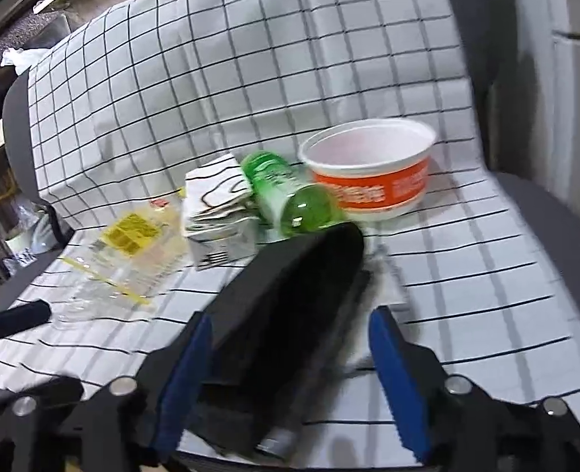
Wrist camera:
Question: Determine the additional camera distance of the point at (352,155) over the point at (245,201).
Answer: ~76 mm

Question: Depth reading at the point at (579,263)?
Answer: ~200 mm

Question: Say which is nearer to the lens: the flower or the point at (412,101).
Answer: no flower in view

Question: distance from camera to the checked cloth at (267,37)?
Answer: ~369 mm

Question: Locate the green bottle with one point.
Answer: (295,200)

